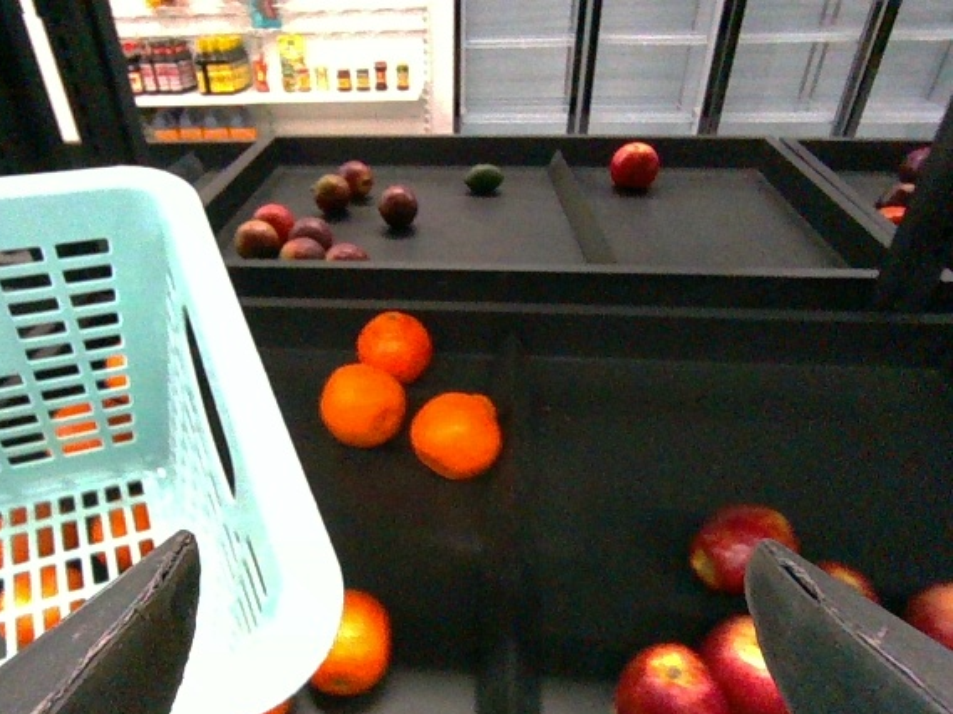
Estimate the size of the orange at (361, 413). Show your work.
Real span ≈ 9.2 cm
Edge pixels: (353, 447), (373, 365)
Span in the image = √((373 - 353)² + (447 - 365)²) = 84 px
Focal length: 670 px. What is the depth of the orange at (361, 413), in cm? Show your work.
Depth = focal length × real span / span in the image = 670 × 9.2 / 84 = 73.4 cm
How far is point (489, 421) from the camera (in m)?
0.71
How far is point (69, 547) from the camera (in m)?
0.39
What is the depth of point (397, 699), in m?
0.51
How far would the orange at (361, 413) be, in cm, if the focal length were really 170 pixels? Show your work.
Depth = focal length × real span / span in the image = 170 × 9.2 / 84 = 18.6 cm
